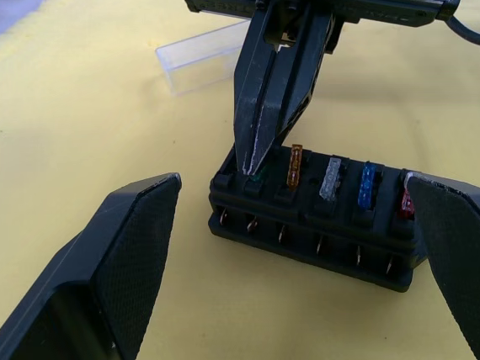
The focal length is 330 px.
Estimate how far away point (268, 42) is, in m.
0.142
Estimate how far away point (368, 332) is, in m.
0.129
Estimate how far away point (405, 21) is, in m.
0.137
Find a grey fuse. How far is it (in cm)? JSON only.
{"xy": [331, 180], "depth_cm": 14.3}
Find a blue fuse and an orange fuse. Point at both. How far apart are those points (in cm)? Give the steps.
Blue fuse: at (368, 185), depth ≈ 13.9 cm
Orange fuse: at (296, 166), depth ≈ 14.7 cm
Offset in the image plane ≈ 3.1 cm
Depth offset = 14.7 - 13.9 = 0.8 cm
Distance = sqrt(offset in the image plane^2 + depth offset^2) = sqrt(3.1^2 + 0.8^2) = 3.2 cm
